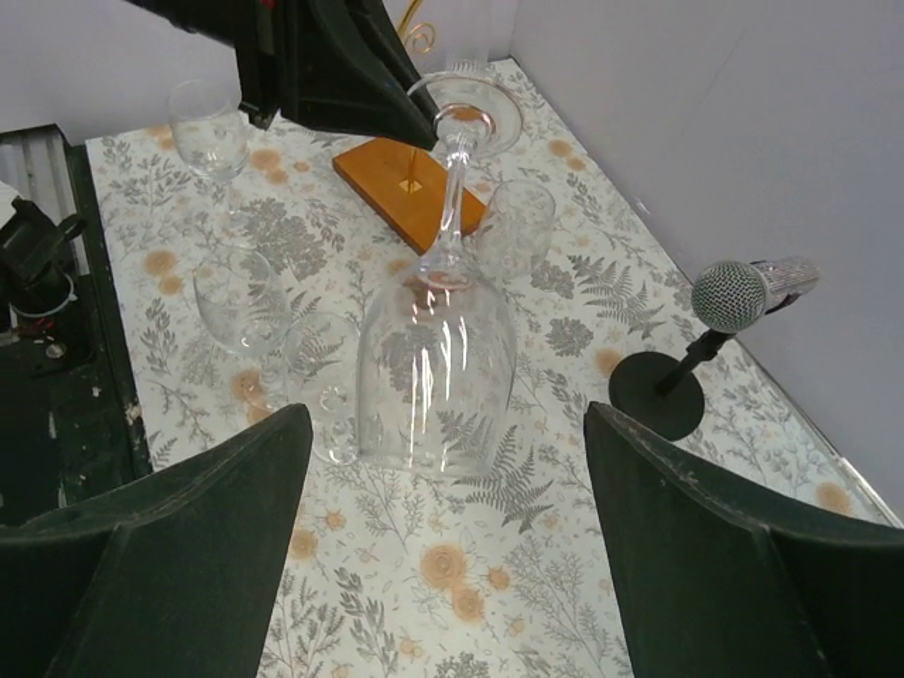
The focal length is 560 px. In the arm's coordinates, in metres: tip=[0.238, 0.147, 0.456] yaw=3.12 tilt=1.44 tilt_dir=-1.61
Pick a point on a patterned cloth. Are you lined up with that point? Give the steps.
Patterned cloth: pixel (415, 575)
Where the gripper would land if it went straight down: (398, 615)
Offset right in the picture: about 0.015 m
Offset up in the picture: about 0.036 m
Picture right, in the arm's axes = (cos(yaw), sin(yaw)) = (cos(3.12), sin(3.12)) = (-1.000, 0.022)
Picture up, in the arm's axes = (-sin(yaw), cos(yaw)) = (-0.022, -1.000)
Move = offset right * picture right + offset up * picture up = 0.015 * (-1.000, 0.022) + 0.036 * (-0.022, -1.000) = (-0.016, -0.036) m
Goal = tip + move = (0.238, 0.147) + (-0.016, -0.036) = (0.222, 0.111) m
Length of the move = sqrt((-0.016)^2 + (-0.036)^2) = 0.039 m
Lined up (within 0.02 m)? 0.039 >= 0.02, so no
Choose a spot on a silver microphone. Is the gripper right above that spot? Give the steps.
Silver microphone: pixel (736, 293)
Where the gripper would land if it went straight down: (398, 615)
Offset right in the picture: about 0.214 m
Offset up in the picture: about 0.172 m
Picture right, in the arm's axes = (cos(yaw), sin(yaw)) = (cos(3.12), sin(3.12)) = (-1.000, 0.022)
Picture up, in the arm's axes = (-sin(yaw), cos(yaw)) = (-0.022, -1.000)
Move = offset right * picture right + offset up * picture up = 0.214 * (-1.000, 0.022) + 0.172 * (-0.022, -1.000) = (-0.218, -0.167) m
Goal = tip + move = (0.238, 0.147) + (-0.218, -0.167) = (0.020, -0.020) m
Length of the move = sqrt((-0.218)^2 + (-0.167)^2) = 0.275 m
Lined up (within 0.02 m)? 0.275 >= 0.02, so no
